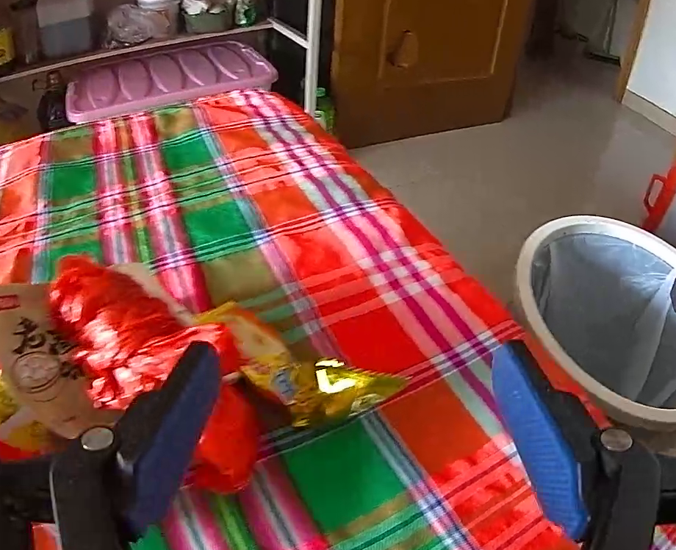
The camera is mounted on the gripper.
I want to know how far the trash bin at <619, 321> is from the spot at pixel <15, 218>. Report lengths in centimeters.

61.2 cm

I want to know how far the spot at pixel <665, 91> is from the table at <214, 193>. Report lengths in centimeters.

258.6 cm

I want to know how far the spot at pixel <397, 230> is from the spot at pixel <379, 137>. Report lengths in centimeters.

118.3 cm

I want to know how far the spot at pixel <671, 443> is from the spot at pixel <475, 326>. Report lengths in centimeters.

23.0 cm

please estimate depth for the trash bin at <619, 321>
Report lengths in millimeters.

450 mm

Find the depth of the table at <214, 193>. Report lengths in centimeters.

33.9 cm

